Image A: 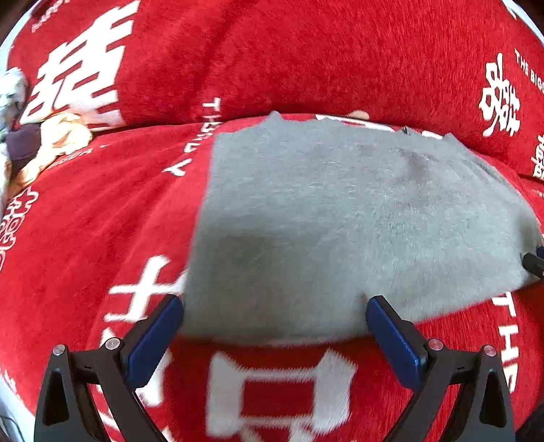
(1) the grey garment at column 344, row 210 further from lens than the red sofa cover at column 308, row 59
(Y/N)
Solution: N
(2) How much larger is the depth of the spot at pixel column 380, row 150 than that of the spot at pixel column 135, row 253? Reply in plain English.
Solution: Roughly 5.2 centimeters.
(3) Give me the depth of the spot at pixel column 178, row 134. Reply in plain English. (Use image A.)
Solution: Roughly 33.0 centimeters.
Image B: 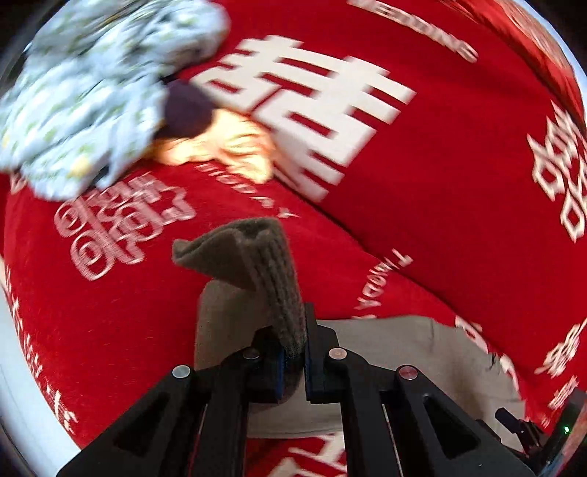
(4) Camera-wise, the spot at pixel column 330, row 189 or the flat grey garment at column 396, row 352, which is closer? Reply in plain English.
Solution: The closer one is the flat grey garment at column 396, row 352.
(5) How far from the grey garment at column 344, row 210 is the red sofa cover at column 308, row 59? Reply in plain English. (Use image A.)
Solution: Looks like 25.1 centimeters.
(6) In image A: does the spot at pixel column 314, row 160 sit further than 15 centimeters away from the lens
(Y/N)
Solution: Y
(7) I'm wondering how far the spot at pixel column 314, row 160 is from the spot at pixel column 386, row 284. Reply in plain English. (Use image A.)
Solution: It's about 12.9 centimeters.
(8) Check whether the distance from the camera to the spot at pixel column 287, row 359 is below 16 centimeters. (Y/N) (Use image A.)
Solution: Y
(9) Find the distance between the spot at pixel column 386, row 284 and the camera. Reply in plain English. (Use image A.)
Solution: Estimated at 12.0 centimeters.
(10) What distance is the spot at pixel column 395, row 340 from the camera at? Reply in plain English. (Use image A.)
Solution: It's 7.2 centimeters away.
